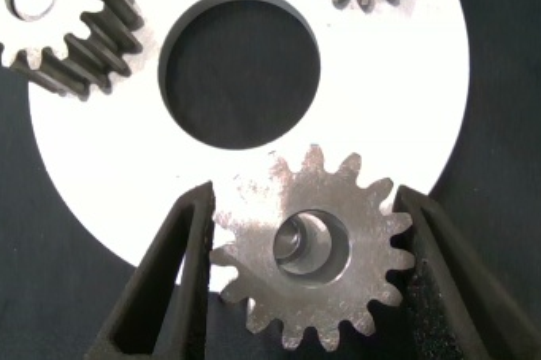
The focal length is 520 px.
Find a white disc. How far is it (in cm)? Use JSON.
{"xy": [124, 160], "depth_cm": 15.9}
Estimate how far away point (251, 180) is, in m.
0.104
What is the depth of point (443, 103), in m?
0.152
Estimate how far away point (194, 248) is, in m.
0.096
